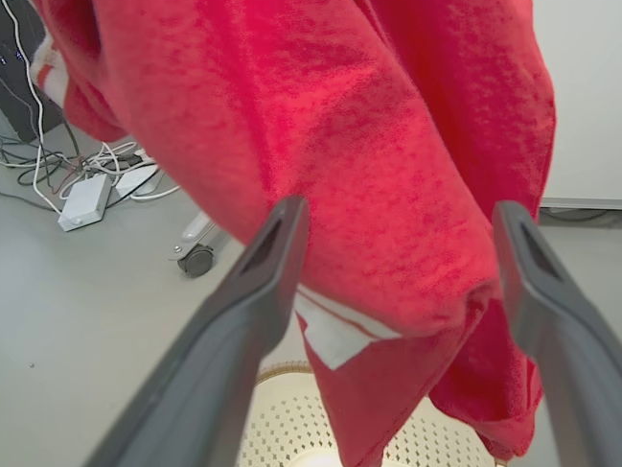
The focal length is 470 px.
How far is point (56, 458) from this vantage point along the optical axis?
752 millimetres

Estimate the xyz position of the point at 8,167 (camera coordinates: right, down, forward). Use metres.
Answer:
(-0.999, -0.227, 1.738)

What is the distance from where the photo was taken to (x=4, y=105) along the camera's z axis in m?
1.720

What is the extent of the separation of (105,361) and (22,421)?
137 millimetres

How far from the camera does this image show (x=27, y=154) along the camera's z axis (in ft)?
5.805

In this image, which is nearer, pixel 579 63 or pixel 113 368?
pixel 579 63

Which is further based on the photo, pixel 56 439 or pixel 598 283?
pixel 56 439

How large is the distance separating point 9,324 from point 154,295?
30.2 centimetres

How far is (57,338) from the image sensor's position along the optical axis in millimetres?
967

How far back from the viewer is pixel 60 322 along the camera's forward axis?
1000 millimetres

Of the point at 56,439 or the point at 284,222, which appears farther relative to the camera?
the point at 56,439

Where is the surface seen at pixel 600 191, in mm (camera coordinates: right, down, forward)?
(471, -66, 695)

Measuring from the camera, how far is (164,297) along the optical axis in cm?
96.4

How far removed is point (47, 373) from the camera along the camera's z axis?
2.947 feet

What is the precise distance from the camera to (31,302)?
3.551 feet

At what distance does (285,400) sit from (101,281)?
647mm

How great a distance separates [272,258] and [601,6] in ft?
2.130

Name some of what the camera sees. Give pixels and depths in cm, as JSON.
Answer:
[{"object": "power strip", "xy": [80, 201], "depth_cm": 133.2}]
